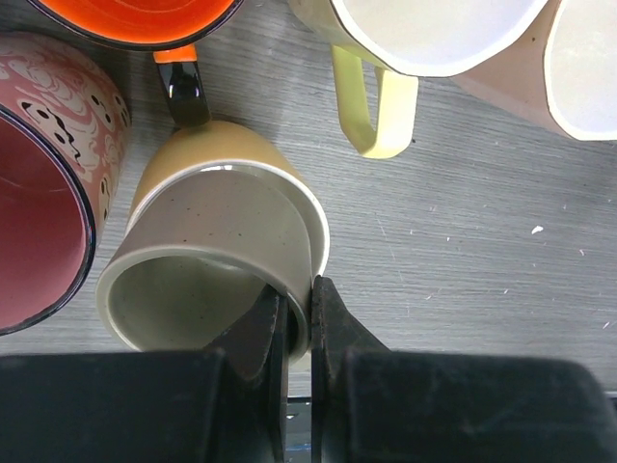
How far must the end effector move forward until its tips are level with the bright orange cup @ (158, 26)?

approx. 0.061 meters

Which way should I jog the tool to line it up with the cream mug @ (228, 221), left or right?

left

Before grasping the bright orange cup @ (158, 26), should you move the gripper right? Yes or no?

no

